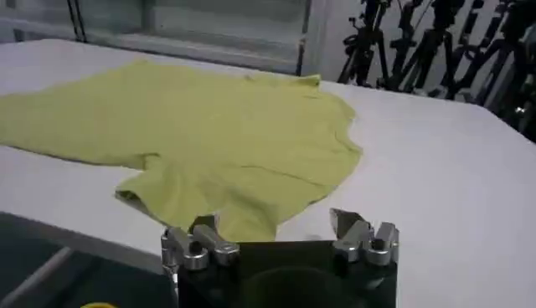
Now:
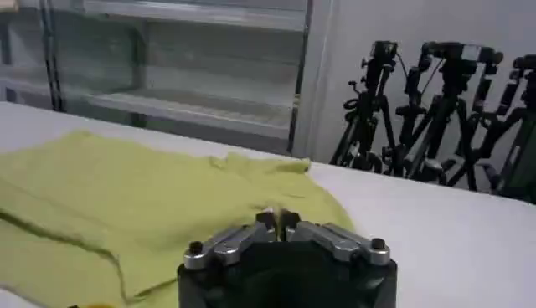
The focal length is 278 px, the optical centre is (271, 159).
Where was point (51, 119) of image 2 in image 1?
[105, 53]
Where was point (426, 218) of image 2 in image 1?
[402, 110]
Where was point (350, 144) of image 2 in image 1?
[349, 76]
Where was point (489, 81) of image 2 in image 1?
[475, 15]
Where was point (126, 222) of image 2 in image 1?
[211, 107]
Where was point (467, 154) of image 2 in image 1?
[451, 84]
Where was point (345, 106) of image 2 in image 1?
[345, 42]
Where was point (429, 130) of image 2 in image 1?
[418, 62]
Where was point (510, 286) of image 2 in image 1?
[443, 137]
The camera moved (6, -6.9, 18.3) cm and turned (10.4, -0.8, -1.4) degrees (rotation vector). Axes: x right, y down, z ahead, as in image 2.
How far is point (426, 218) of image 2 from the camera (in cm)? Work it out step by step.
In image 1: (402, 110)
Lens distortion: small
With the camera's turn undone = (402, 110) rotated by (-10.4, 0.8, 1.4) degrees = (405, 164)
Parallax in y = 164 - 218 = -54 px
Pixels from centre = 164 - 159 = 5 px
Depth = (focal length * move down - pixels from centre * move ahead) / parallax = (278 * (-6.9) - 5 * 18.3) / (-54) = (-1918.2 - 91.5) / (-54) = -2009.7 / (-54) = 37.2 cm
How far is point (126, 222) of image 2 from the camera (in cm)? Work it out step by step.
In image 1: (211, 107)
Lens distortion: small
With the camera's turn undone = (211, 107) rotated by (-10.4, 0.8, 1.4) degrees = (217, 157)
Parallax in x = 217 - 126 = 91 px
Pixels from centre = 217 - 271 = -54 px
Depth = (focal length * move right - pixels from centre * move ahead) / parallax = (278 * 6 - (-54) * 18.3) / 91 = (1668 - (-988.2)) / 91 = 2656.2 / 91 = 29.2 cm
